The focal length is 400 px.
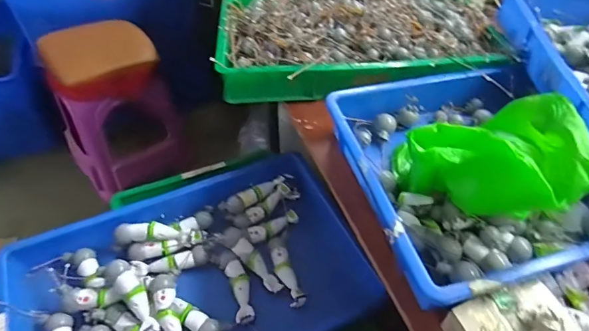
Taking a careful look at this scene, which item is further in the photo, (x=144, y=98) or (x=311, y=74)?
(x=144, y=98)

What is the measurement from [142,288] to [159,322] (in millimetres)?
60

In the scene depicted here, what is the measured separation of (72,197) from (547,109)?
1.609m

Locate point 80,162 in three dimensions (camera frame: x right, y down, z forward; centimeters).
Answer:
(-71.9, -1.1, 141.0)

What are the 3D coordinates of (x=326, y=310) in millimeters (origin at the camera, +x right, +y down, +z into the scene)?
(55, 248, 691)

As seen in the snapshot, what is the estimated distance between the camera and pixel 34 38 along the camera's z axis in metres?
1.401

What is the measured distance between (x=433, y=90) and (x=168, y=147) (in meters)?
1.087

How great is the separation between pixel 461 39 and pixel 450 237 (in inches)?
16.72

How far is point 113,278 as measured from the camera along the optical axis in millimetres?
683

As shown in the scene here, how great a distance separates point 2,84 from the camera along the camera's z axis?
1533 mm

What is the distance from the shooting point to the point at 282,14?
78.0cm

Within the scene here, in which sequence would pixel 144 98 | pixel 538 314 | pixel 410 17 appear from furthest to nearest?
pixel 144 98 → pixel 410 17 → pixel 538 314

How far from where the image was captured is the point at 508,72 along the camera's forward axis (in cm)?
71.5

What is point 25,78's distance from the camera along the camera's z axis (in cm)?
154.2

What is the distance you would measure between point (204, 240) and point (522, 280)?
1.798 ft

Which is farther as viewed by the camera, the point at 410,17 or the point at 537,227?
the point at 410,17

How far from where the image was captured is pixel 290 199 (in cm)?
86.4

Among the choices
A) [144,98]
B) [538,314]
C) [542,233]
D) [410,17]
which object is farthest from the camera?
[144,98]

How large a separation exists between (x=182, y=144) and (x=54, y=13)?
0.587 metres

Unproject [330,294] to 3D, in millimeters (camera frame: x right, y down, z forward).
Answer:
(65, 228, 708)

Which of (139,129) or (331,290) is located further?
(139,129)

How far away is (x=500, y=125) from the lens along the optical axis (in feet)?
1.928

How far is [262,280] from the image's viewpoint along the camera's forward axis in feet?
2.425
